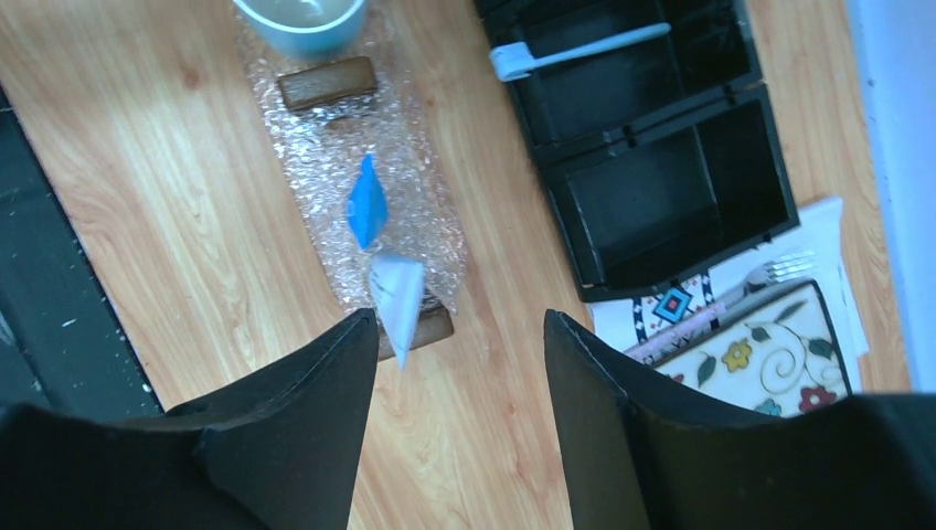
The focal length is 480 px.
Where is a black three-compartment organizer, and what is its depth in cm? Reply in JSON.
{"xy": [648, 126], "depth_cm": 34.1}
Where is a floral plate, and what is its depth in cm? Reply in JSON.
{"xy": [765, 364], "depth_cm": 46.9}
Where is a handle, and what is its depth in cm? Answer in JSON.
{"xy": [631, 38], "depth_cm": 38.6}
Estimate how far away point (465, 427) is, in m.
0.424
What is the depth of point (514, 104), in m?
0.370
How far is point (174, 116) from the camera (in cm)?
34.6
